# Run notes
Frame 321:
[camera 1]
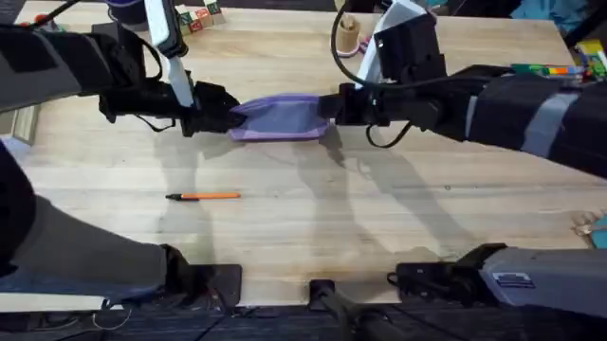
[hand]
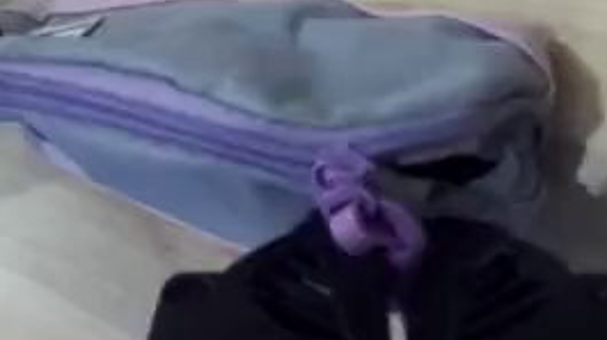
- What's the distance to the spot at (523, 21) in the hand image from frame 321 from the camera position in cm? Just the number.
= 25.3
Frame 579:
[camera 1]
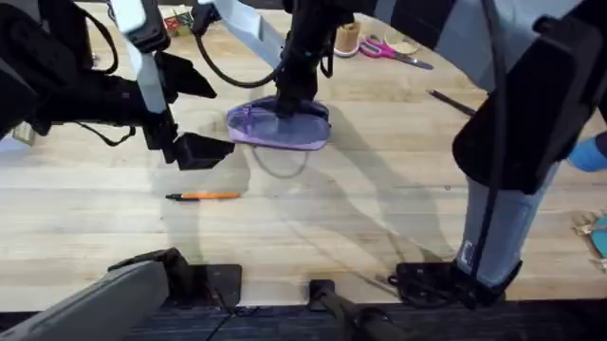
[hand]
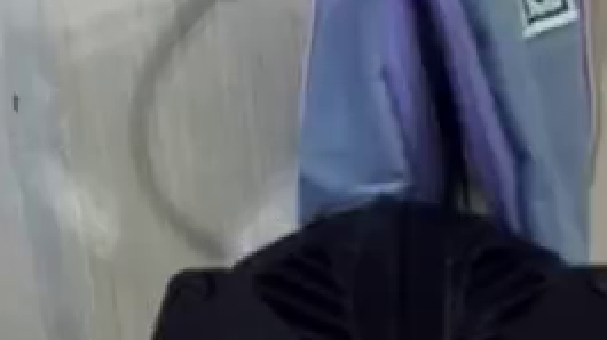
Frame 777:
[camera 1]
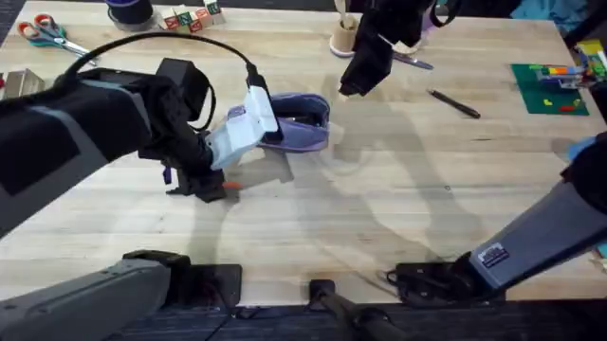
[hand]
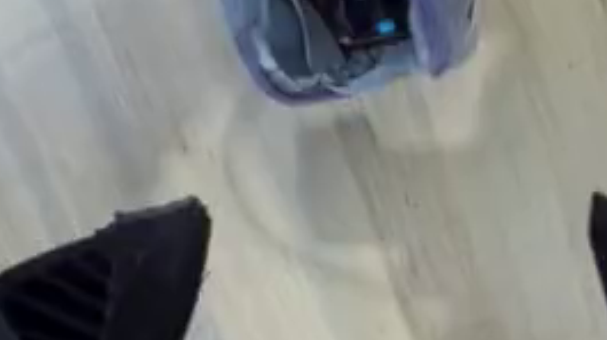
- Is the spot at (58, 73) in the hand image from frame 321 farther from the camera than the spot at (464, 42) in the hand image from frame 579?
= yes
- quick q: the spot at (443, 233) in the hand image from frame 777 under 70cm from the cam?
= yes
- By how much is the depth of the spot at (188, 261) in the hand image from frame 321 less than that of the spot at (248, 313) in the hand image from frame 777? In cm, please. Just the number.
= 10.6
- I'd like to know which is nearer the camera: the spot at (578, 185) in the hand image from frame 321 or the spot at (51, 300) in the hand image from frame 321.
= spot at (578, 185) in the hand image from frame 321
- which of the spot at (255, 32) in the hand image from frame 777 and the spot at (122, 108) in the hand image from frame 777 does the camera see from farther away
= spot at (122, 108) in the hand image from frame 777
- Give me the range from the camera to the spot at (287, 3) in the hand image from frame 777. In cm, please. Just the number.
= 34.2
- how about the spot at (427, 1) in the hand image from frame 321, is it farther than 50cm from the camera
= no
